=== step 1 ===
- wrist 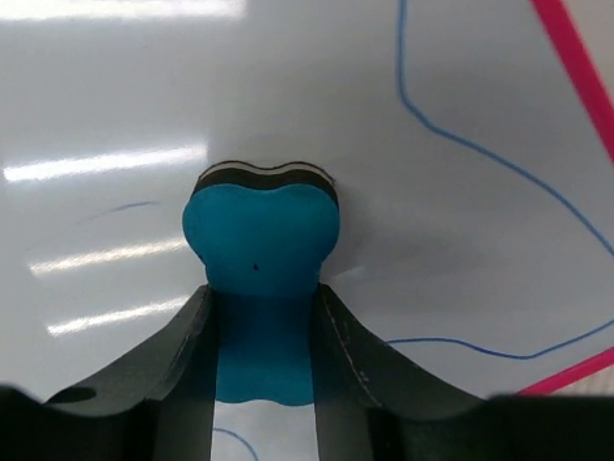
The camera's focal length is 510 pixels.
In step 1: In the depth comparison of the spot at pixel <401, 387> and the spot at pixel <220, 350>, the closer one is the spot at pixel <401, 387>.
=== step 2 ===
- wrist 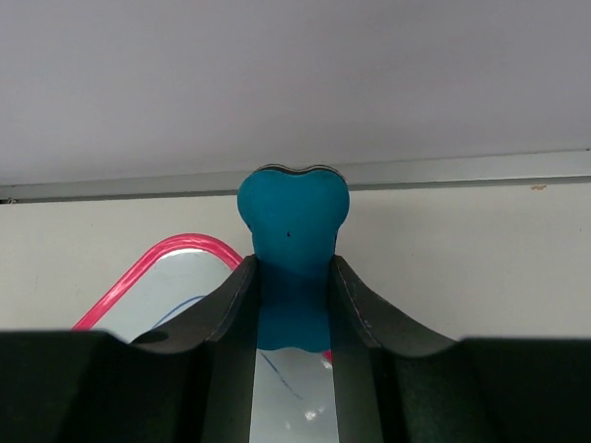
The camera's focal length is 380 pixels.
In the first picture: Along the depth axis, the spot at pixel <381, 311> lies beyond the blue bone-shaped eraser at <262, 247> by 0.04 metres.
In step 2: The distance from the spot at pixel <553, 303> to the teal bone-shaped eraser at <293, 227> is 0.23 metres.
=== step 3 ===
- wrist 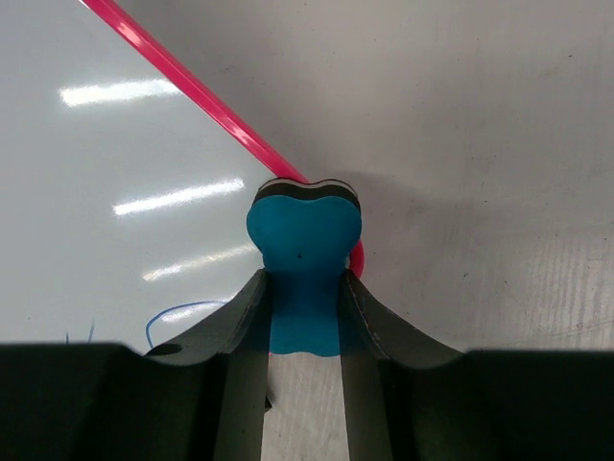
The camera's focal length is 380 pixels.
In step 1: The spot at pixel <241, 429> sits 0.19 metres from the camera.
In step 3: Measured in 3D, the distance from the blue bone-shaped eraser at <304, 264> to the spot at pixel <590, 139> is 0.13 metres.
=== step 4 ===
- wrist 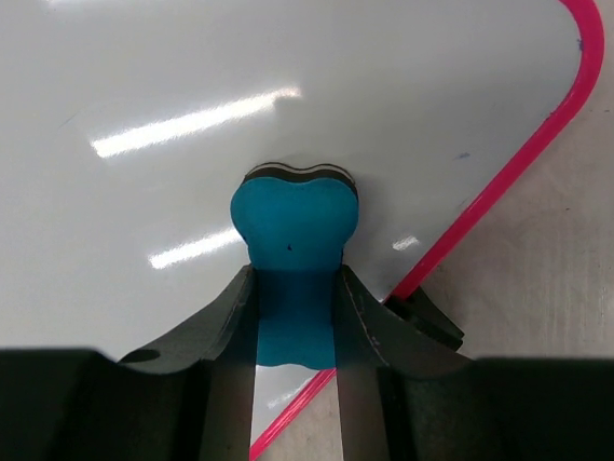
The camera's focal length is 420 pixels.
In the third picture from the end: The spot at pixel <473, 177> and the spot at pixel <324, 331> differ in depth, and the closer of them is the spot at pixel <324, 331>.
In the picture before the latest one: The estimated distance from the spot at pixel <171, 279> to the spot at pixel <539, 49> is 0.24 metres.
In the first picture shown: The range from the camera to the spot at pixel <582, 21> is 0.17 metres.
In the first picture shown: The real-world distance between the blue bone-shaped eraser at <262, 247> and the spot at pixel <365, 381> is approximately 0.06 metres.
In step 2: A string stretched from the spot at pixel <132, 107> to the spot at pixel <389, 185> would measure 0.22 metres.
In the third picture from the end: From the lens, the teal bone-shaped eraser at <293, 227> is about 0.14 metres away.
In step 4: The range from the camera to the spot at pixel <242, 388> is 0.09 metres.
